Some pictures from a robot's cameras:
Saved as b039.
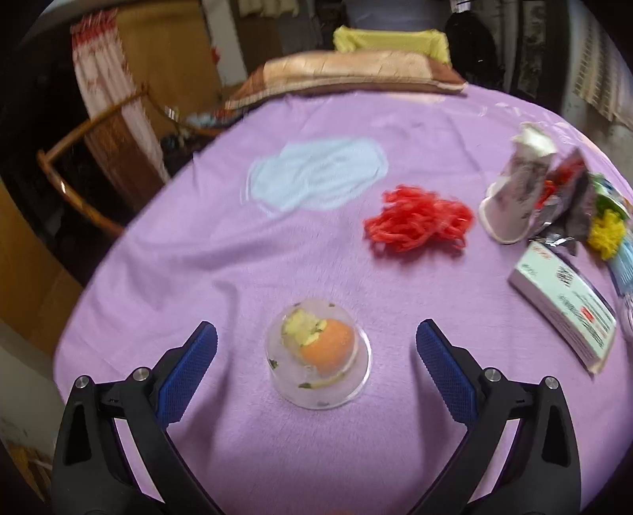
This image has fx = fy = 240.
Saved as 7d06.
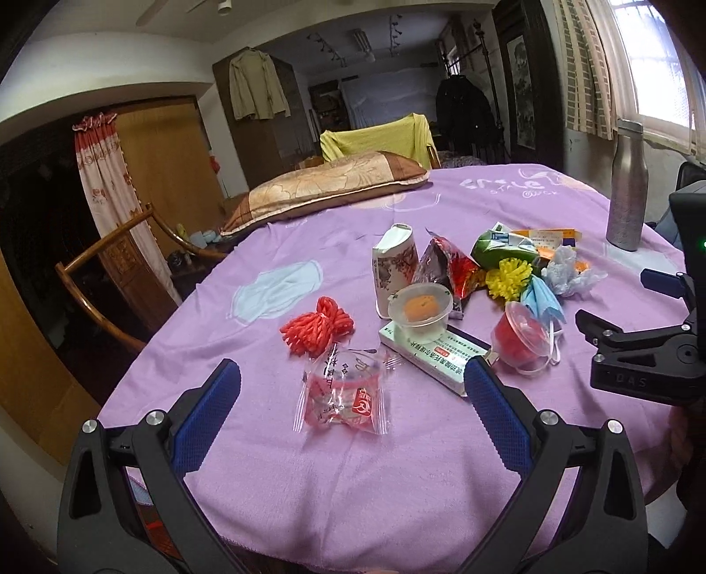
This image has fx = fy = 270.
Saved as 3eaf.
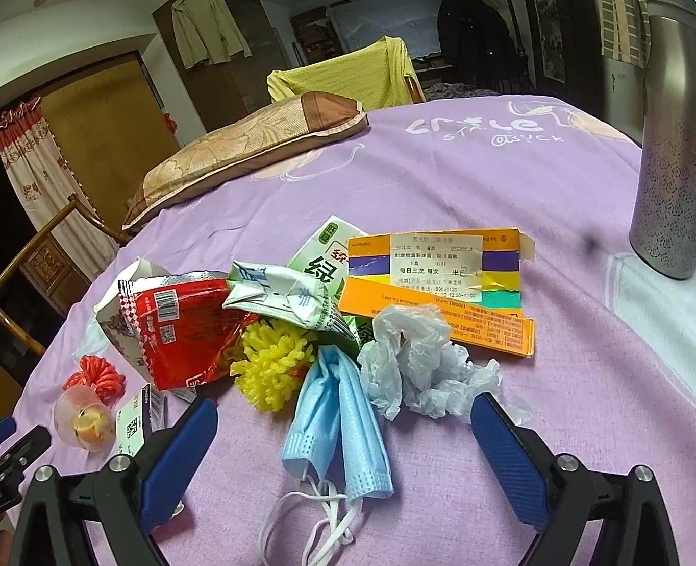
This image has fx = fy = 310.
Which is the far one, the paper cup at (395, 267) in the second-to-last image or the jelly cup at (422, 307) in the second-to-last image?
the paper cup
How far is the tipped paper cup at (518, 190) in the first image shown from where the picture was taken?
roughly 122 millimeters
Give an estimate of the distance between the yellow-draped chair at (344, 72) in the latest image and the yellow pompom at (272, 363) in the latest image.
roughly 1249 millimeters
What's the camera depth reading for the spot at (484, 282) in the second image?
roughly 293 millimeters
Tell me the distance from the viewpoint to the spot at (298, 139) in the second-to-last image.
roughly 2680 millimeters
